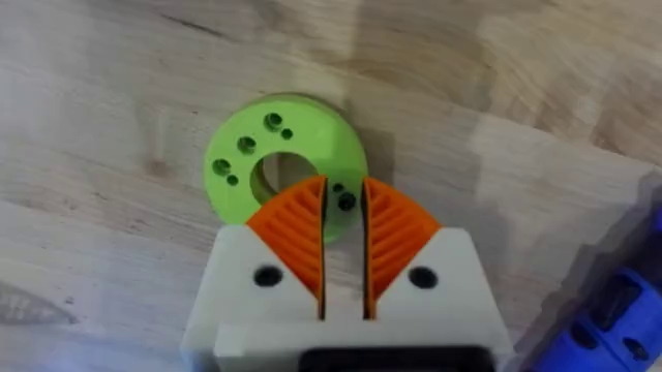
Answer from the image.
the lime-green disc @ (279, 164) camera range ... 9 in
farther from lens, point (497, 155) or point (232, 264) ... point (497, 155)
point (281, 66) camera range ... 8 in
